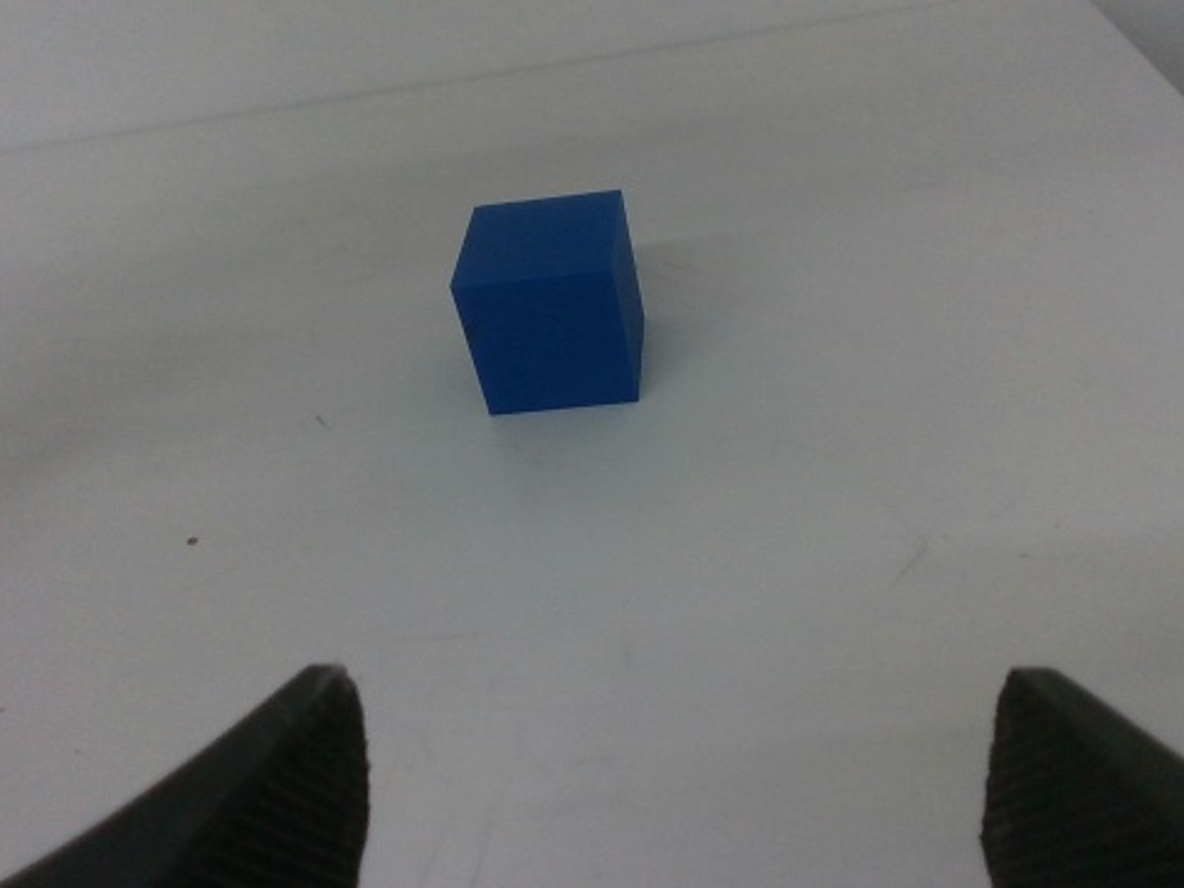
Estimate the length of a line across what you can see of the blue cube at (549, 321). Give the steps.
True span ≈ 6.9 cm
Opposite edges: (536, 202), (559, 408)
Apparent span = √((559 - 536)² + (408 - 202)²) = 207 px
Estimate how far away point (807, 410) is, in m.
0.34
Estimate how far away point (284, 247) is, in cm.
49.6
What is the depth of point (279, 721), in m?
0.10
